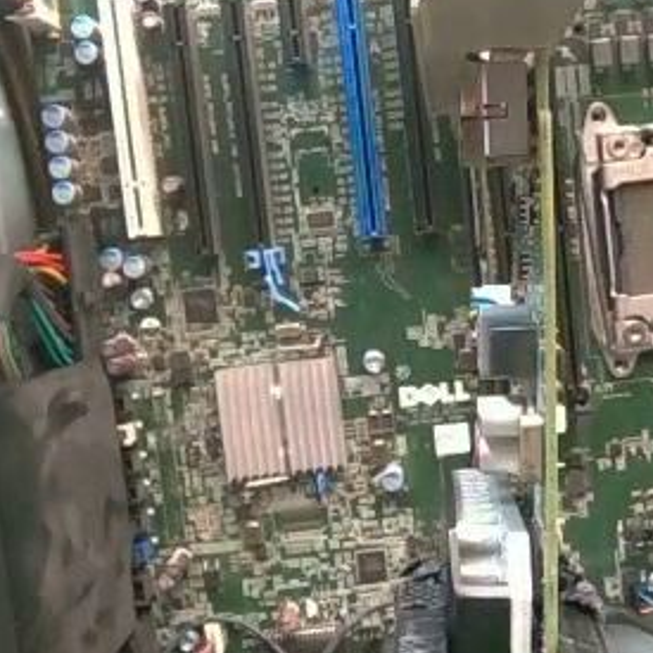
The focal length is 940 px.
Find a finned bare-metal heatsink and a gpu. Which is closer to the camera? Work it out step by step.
Finned bare-metal heatsink: at (276, 421), depth ~ 34.8 cm
Gpu: at (495, 594), depth ~ 12.1 cm
Depths: 12.1 < 34.8
Closer to the camera: gpu
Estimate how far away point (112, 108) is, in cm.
32.7
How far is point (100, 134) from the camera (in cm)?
34.0
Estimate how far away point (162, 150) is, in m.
0.341
